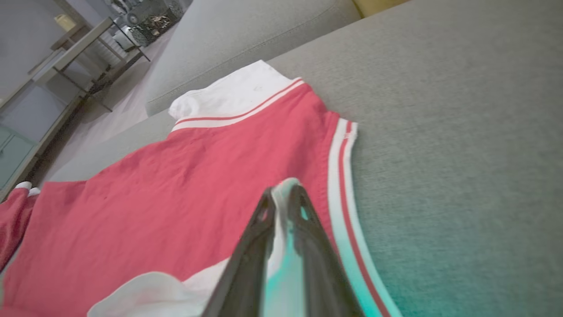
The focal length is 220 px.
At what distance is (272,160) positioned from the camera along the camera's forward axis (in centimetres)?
16.1

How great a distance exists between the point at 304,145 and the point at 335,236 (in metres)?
0.07

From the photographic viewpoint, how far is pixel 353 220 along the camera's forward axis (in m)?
0.12

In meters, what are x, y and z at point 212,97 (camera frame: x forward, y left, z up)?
(0.250, 0.080, 0.091)

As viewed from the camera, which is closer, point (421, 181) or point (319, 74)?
point (421, 181)

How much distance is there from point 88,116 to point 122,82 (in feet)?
1.52

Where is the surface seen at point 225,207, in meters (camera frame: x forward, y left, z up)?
(0.162, 0.042, -0.023)

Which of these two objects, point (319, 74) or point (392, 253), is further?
point (319, 74)

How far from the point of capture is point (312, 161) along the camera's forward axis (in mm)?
152

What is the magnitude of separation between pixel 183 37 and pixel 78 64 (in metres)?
2.69

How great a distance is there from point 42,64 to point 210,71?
8.101 feet

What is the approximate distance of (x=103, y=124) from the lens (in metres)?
1.69

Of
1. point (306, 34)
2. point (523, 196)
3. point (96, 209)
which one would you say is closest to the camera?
point (523, 196)

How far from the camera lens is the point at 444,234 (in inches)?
4.16

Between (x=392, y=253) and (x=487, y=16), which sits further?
(x=487, y=16)

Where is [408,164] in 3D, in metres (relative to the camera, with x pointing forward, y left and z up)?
(0.130, -0.076, 0.007)

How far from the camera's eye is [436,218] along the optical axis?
11.0 centimetres

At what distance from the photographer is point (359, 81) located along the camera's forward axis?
0.606 feet

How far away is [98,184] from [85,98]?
3075 mm

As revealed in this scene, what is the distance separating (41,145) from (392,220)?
2.62 m

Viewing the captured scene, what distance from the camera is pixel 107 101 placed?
6.525ft

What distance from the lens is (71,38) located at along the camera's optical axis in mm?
2090

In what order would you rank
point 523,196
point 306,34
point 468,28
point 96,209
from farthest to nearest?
point 306,34 → point 96,209 → point 468,28 → point 523,196
